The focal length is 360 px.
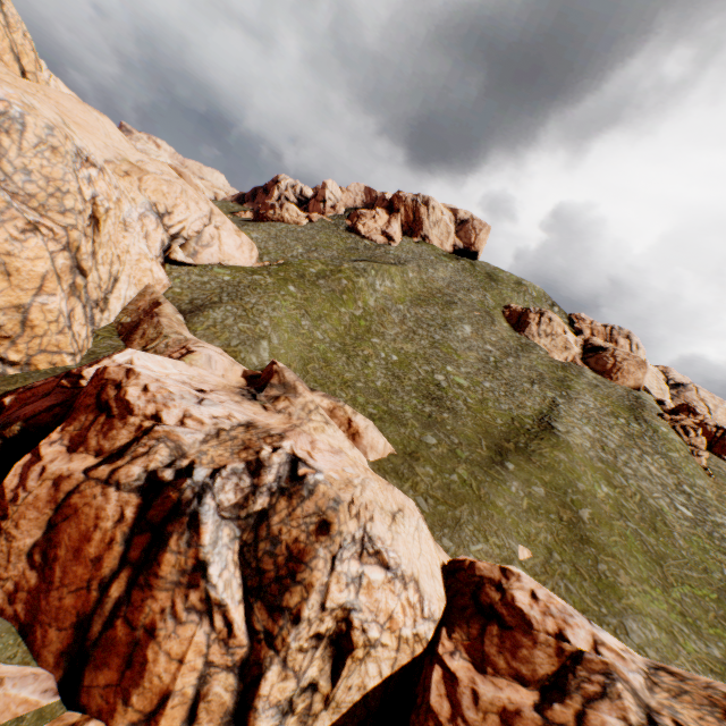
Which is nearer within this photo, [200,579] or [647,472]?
[200,579]

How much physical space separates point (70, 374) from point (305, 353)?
19352 mm

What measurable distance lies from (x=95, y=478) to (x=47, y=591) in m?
3.45

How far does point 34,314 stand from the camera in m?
21.1

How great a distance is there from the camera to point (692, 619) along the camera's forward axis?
2083 cm

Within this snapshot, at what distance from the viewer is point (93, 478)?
41.5ft

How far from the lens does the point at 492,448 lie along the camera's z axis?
30.9 m

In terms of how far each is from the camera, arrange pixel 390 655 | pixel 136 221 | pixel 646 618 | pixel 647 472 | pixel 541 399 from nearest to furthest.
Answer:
1. pixel 390 655
2. pixel 646 618
3. pixel 136 221
4. pixel 647 472
5. pixel 541 399

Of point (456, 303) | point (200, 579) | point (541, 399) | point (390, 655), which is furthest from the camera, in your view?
point (456, 303)

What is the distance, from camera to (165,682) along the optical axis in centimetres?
996

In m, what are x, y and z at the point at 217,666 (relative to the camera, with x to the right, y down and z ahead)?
(-4.13, 8.61, 10.30)

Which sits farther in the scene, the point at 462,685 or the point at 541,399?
the point at 541,399

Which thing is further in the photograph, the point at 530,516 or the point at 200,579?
the point at 530,516

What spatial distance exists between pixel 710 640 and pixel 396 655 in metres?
20.2

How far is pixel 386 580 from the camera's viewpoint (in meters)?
12.5

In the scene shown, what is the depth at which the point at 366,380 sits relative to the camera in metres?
36.6

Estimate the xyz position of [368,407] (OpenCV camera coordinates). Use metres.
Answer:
(0.46, 4.00, 32.38)

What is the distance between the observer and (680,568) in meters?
24.7

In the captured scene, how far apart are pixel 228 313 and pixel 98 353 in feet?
35.4

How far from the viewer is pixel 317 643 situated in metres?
11.0

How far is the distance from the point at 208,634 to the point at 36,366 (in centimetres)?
2098

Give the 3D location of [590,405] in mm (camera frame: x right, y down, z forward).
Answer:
(28372, 5306, 45281)

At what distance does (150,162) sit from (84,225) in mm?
20001
